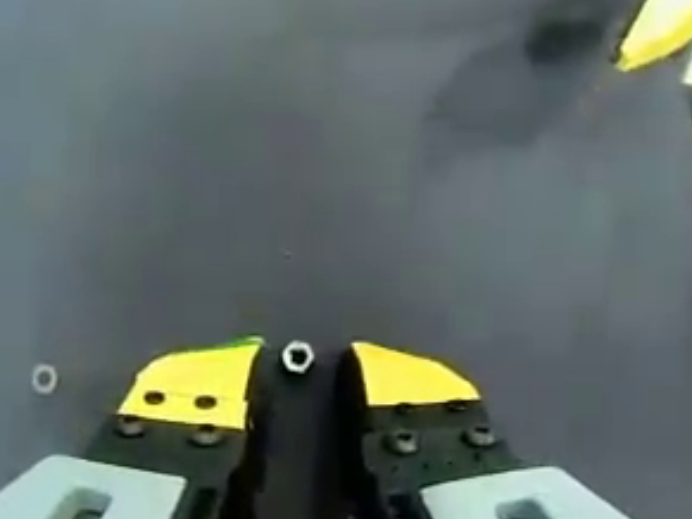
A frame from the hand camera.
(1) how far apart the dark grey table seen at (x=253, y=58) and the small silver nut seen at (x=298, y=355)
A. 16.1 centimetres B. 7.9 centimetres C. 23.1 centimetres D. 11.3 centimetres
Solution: D. 11.3 centimetres
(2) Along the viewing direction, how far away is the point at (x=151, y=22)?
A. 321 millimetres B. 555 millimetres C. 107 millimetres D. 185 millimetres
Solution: D. 185 millimetres
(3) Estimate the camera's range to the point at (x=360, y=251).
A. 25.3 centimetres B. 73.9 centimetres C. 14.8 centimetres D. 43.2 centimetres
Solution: C. 14.8 centimetres
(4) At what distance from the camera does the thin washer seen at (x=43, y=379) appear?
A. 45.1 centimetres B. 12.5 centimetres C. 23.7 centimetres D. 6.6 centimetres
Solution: B. 12.5 centimetres
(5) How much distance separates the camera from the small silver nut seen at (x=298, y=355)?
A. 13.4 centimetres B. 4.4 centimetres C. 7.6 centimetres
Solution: A. 13.4 centimetres
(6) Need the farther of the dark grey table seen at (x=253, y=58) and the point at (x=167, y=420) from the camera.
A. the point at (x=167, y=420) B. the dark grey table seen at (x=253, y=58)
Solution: B. the dark grey table seen at (x=253, y=58)
